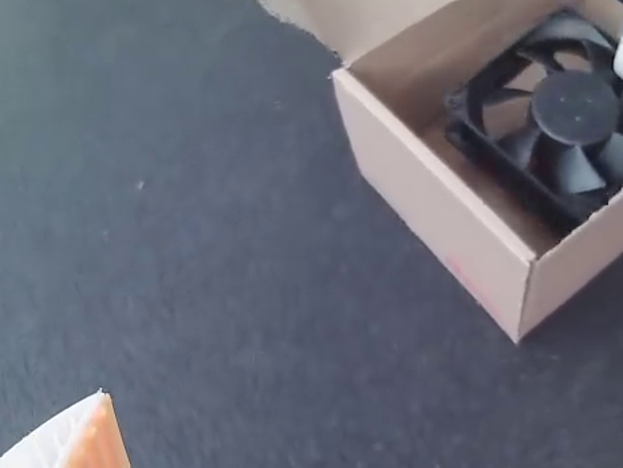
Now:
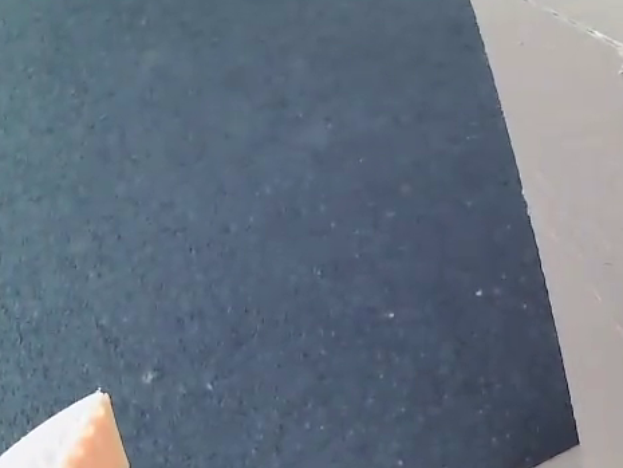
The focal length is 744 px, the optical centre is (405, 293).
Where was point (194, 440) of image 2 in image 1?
[172, 208]
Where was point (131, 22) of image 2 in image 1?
[98, 24]
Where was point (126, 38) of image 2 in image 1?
[97, 33]
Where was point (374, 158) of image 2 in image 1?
[254, 36]
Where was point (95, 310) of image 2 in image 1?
[104, 165]
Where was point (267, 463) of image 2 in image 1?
[218, 205]
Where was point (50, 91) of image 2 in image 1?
[56, 74]
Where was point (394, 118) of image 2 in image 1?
[262, 14]
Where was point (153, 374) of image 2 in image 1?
[143, 183]
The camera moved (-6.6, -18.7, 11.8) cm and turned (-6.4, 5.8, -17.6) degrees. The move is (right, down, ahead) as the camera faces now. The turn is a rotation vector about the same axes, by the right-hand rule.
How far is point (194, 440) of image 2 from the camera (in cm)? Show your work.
Match in image 1: (172, 208)
Lens distortion: too large to triangulate
Estimated depth ≈ 25.6 cm
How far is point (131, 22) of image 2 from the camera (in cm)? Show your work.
Match in image 1: (98, 24)
Lens distortion: too large to triangulate
Estimated depth ≈ 30.0 cm
